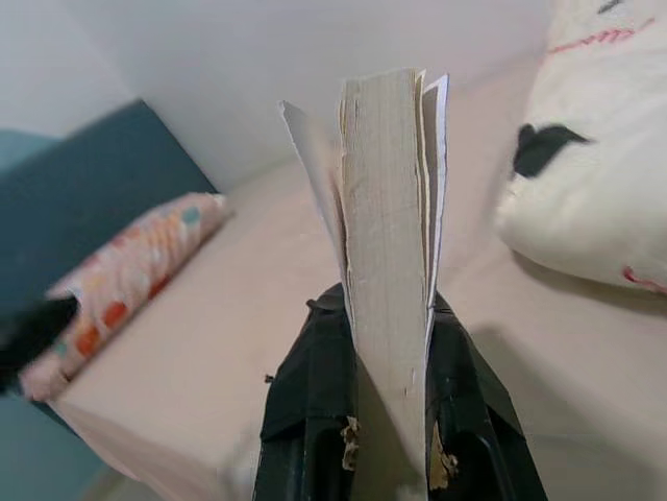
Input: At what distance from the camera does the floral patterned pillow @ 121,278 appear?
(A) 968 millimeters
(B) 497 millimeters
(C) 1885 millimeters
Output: (A) 968 millimeters
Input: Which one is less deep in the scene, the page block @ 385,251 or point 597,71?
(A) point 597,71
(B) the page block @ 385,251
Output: (B) the page block @ 385,251
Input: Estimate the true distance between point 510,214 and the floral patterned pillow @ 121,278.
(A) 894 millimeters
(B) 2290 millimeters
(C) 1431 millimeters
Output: (A) 894 millimeters
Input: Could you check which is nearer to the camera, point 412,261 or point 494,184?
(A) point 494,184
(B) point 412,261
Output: (B) point 412,261
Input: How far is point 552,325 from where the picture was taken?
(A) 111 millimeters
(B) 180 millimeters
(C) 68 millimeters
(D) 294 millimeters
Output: (D) 294 millimeters
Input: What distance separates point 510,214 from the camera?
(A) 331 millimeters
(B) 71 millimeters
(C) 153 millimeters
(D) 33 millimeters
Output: (A) 331 millimeters
